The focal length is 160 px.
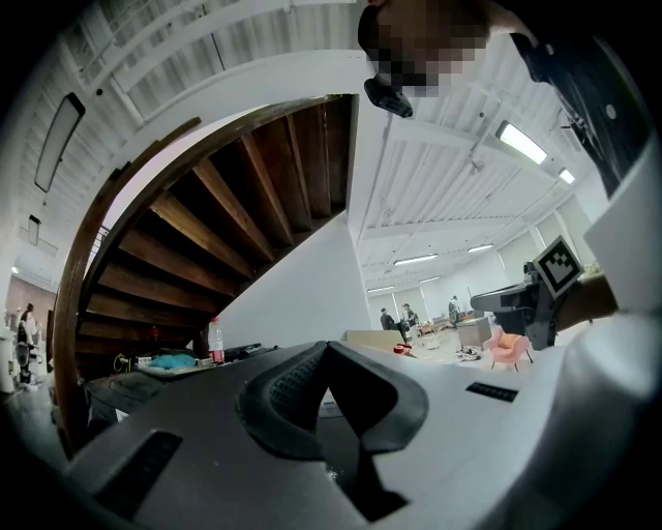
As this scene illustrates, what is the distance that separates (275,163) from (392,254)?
328.3cm

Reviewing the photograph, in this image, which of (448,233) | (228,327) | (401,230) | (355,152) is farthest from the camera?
(448,233)

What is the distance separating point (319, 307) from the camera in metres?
1.520

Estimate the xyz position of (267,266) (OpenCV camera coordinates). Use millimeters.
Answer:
(-618, 7, 1584)

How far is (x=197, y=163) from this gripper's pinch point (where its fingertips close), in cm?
88.3

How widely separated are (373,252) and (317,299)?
2161mm

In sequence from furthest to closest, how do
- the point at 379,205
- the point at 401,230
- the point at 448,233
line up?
the point at 448,233, the point at 401,230, the point at 379,205

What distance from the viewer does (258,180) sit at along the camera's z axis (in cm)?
83.9

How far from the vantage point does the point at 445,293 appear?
4.635m

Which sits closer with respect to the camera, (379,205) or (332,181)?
(332,181)

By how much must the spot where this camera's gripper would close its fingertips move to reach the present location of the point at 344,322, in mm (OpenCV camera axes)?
(177, 508, 1380)

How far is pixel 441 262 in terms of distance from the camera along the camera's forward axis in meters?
4.141

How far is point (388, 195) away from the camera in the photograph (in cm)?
183.2

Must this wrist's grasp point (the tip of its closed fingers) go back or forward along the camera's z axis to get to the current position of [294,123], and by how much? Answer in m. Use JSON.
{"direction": "forward", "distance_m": 0.670}

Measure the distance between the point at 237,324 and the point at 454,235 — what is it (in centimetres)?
450.4

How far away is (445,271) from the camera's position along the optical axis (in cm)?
445.9

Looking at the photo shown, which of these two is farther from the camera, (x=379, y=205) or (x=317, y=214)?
(x=379, y=205)

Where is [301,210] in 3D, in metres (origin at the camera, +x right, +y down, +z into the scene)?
(-0.227, -0.509, 1.382)

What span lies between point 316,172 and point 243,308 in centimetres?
146.3

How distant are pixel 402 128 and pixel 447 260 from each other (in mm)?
4494

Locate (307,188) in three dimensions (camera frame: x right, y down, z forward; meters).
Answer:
(-0.169, -0.702, 1.333)

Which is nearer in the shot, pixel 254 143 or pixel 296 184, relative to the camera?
pixel 254 143

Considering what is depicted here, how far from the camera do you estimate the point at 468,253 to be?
3715mm

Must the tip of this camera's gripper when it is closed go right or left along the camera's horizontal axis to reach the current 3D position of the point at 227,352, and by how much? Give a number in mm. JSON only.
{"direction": "left", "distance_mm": 650}

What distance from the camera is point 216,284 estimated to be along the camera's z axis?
3.987 feet

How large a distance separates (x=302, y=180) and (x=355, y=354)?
128.7cm

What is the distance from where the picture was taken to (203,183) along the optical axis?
599 mm
